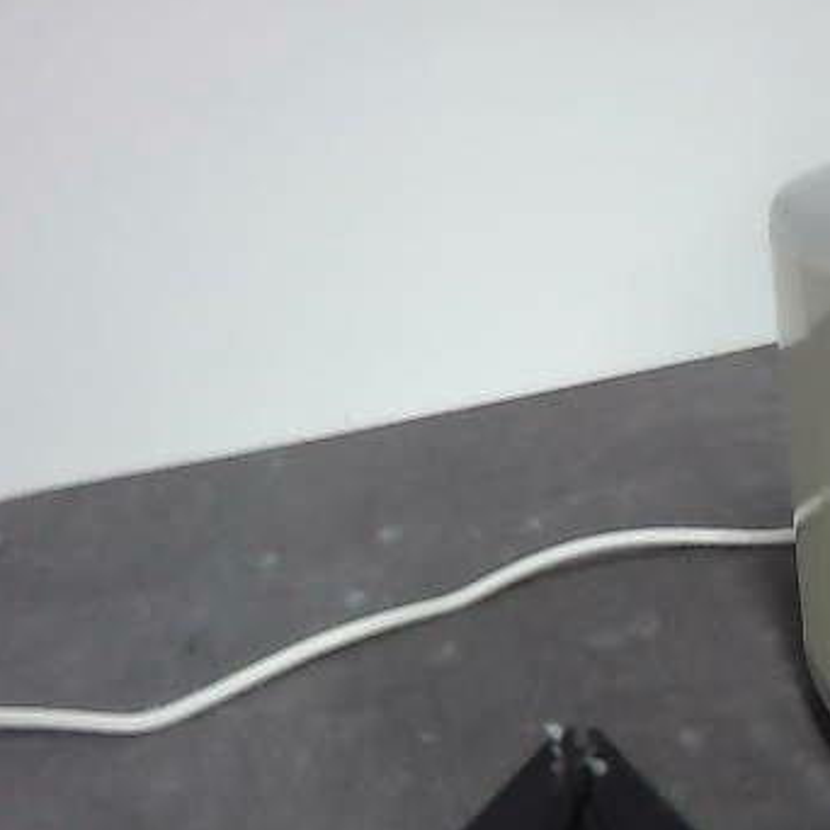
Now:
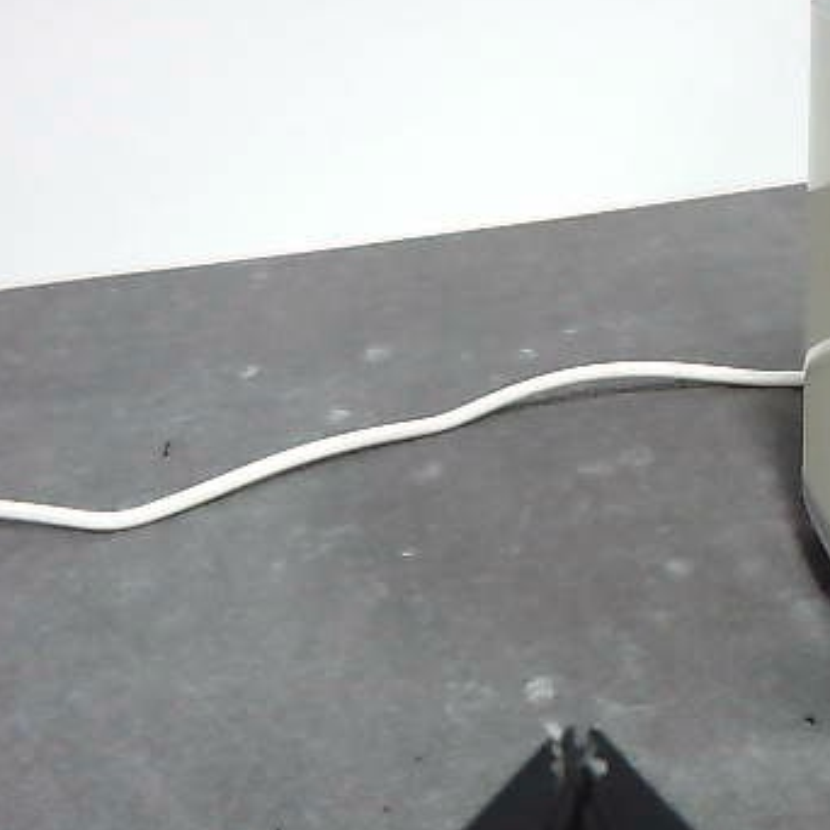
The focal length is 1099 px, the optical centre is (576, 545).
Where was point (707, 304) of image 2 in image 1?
[703, 466]
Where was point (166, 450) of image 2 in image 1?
[191, 646]
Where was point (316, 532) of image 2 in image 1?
[338, 722]
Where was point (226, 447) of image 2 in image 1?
[249, 639]
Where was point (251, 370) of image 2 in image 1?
[270, 558]
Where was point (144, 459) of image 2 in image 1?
[170, 657]
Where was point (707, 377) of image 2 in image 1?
[707, 540]
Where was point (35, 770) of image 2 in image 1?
out of view
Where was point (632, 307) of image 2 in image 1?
[631, 473]
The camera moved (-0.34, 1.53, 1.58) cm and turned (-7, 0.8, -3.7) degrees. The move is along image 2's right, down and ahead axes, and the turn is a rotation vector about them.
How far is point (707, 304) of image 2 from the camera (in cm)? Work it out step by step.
Same point in image 1: (703, 466)
Lens distortion: small
With the camera's turn undone = (703, 466) rotated by (7, -0.8, 3.7) degrees = (699, 338)
Shift in y = 338 - 304 = 34 px
Pixels from centre = 338 - 545 = -207 px
Depth = (focal length * move down - pixels from centre * move ahead) / shift = (1099 * 1.53 - (-207) * 1.58) / 34 = (1681.47 - (-327.06)) / 34 = 2008.53 / 34 = 59.1 cm
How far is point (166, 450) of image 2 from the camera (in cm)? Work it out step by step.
Same point in image 1: (191, 646)
Lens distortion: small
With the camera's turn undone = (191, 646) rotated by (7, -0.8, 3.7) degrees = (173, 486)
Shift in y = 486 - 450 = 36 px
Pixels from centre = 486 - 545 = -59 px
Depth = (focal length * move down - pixels from centre * move ahead) / shift = (1099 * 1.53 - (-59) * 1.58) / 36 = (1681.47 - (-93.22)) / 36 = 1774.69 / 36 = 49.3 cm
